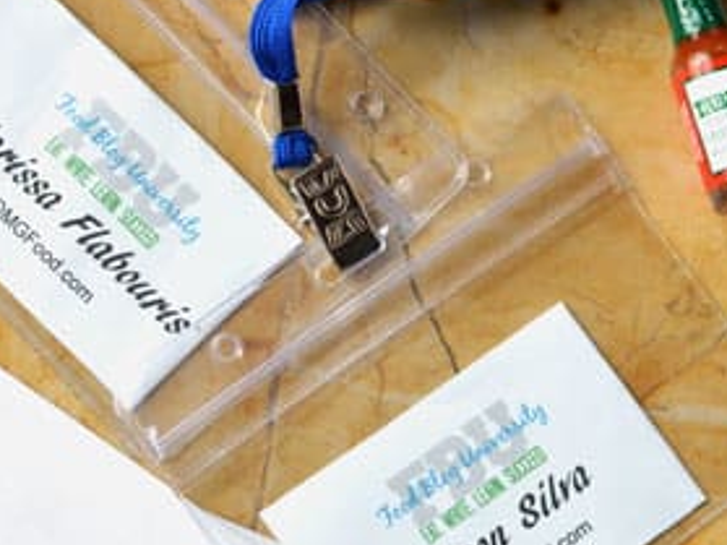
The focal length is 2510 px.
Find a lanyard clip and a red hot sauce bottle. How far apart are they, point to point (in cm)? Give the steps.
Lanyard clip: at (324, 194), depth ≈ 52.2 cm
Red hot sauce bottle: at (717, 79), depth ≈ 51.3 cm
Offset across the image ≈ 8.3 cm
Depth offset = 52.2 - 51.3 = 0.9 cm
Straight-line distance = sqrt(offset across the image^2 + depth offset^2) = sqrt(8.3^2 + 0.9^2) = 8.3 cm
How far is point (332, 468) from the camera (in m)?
0.528
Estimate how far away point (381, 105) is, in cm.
53.1
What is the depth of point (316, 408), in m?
0.529
